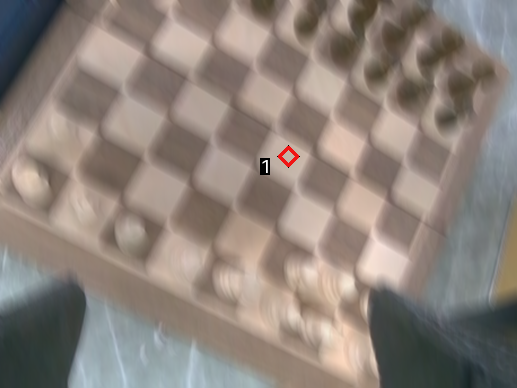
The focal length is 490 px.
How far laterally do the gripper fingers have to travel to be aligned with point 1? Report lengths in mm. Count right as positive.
33
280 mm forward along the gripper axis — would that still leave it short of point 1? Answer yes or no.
No.
